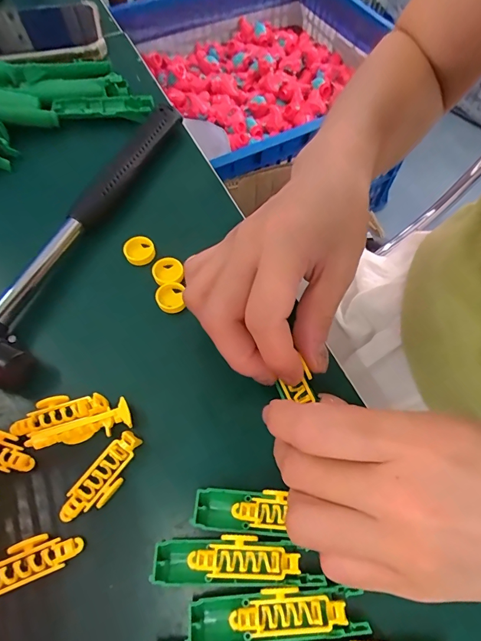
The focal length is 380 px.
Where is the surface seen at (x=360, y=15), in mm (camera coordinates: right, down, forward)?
(335, -839, 1077)

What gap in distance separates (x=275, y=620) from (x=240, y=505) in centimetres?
4.8

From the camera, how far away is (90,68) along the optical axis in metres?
0.333

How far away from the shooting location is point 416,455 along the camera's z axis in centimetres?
11.9

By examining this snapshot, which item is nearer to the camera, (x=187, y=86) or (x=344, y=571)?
(x=344, y=571)

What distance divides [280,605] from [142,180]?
0.895ft

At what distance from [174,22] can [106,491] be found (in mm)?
1273

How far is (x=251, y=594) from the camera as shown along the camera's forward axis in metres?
0.159

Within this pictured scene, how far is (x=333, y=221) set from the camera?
183mm

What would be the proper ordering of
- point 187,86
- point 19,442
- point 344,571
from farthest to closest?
1. point 187,86
2. point 19,442
3. point 344,571

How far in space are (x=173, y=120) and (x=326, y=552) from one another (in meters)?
0.307

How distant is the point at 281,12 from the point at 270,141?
0.737m

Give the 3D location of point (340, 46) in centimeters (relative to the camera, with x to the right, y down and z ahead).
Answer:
(30.7, -82.2, 117.2)

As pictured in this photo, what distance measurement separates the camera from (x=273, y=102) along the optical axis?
102.1cm

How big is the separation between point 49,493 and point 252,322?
13.2 centimetres

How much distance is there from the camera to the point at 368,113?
23.1 centimetres

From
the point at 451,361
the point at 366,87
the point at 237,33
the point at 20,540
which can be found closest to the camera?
the point at 20,540

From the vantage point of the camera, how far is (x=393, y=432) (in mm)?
123

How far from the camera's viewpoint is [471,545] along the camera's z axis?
0.383 ft

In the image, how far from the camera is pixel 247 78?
42.78 inches

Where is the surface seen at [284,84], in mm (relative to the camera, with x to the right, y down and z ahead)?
(121, -631, 1048)

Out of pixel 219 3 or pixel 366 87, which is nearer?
pixel 366 87

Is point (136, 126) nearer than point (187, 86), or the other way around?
point (136, 126)
